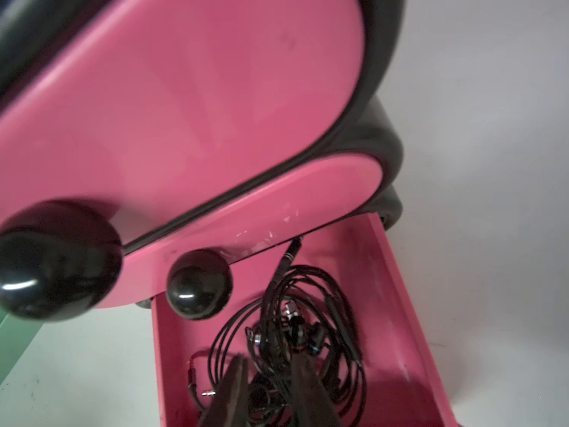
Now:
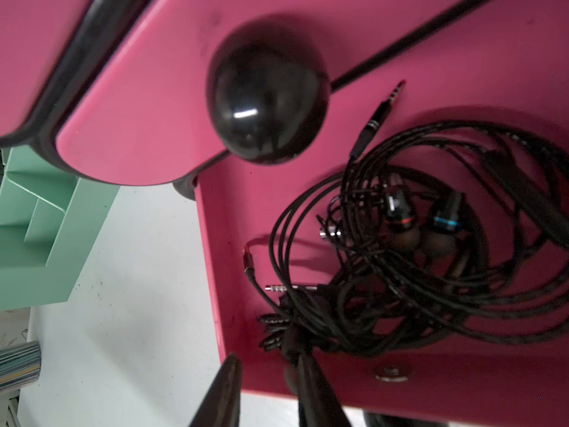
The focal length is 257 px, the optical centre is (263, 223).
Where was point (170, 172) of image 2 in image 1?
[134, 298]
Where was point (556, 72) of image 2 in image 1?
[364, 247]
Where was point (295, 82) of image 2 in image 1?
[212, 282]
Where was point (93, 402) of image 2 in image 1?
out of view
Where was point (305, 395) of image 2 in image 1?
on the gripper
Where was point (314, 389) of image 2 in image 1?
on the gripper
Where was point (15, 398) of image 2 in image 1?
out of view
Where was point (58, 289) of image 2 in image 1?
out of view
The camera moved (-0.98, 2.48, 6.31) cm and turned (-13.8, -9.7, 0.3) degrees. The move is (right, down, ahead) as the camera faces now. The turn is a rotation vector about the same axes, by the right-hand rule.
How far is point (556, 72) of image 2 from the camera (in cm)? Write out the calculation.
Match in image 1: (364, 247)
Lens distortion: small, but non-square pixels can throw off triangulation
Estimated depth ~ 9.1 cm
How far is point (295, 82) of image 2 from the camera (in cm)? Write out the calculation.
Match in image 1: (212, 282)
Lens distortion: small, but non-square pixels can throw off triangulation
Estimated depth ~ 5.6 cm
